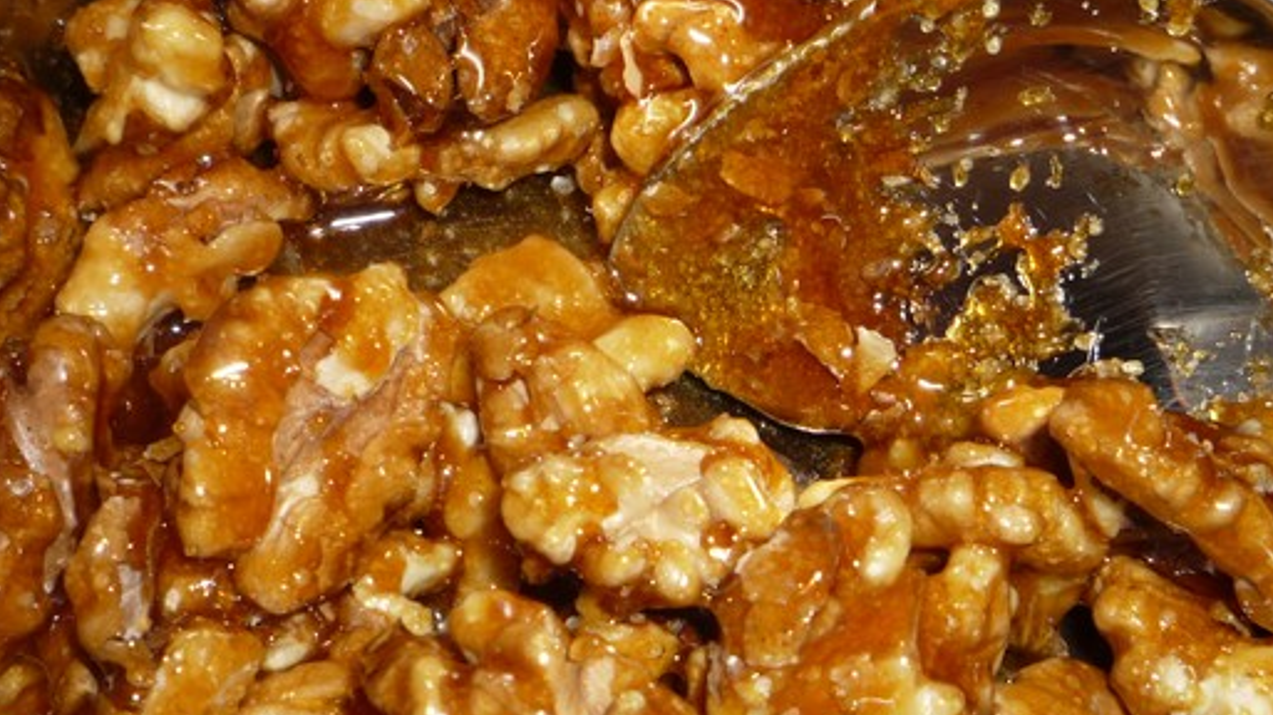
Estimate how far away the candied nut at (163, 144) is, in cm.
18.8
